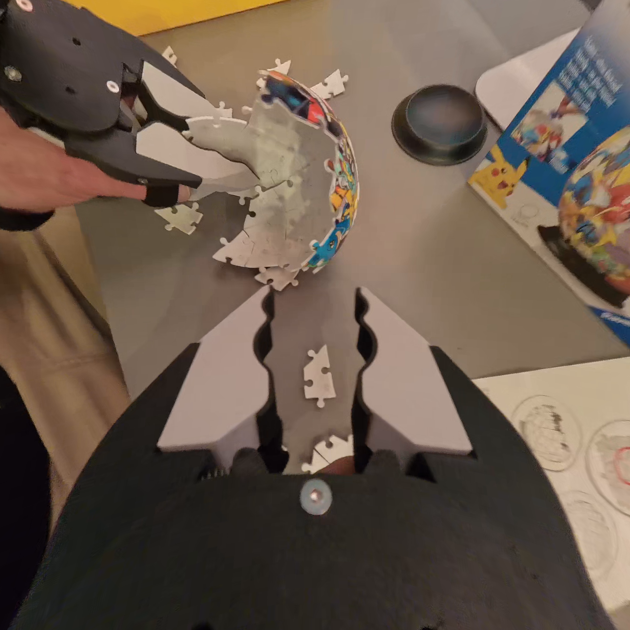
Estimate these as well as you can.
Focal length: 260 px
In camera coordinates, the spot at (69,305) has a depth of 25.2 cm.
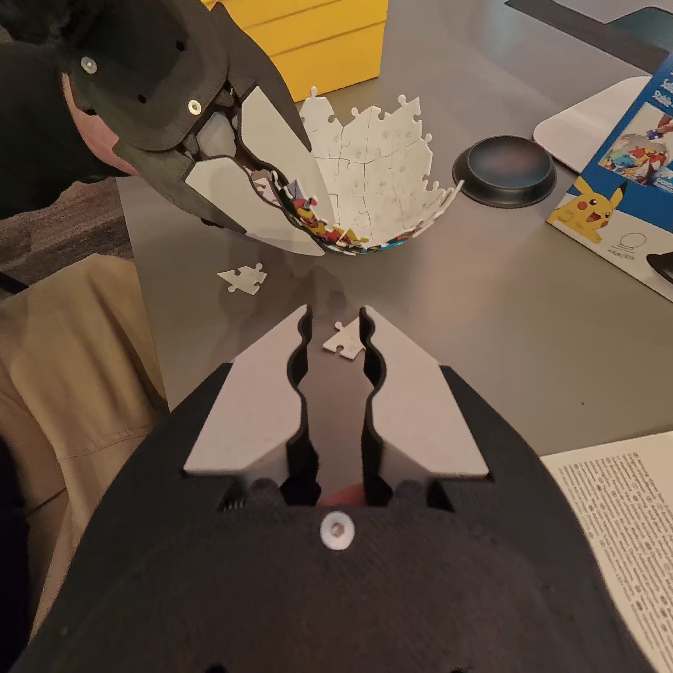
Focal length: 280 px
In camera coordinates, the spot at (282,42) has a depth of 29.4 cm.
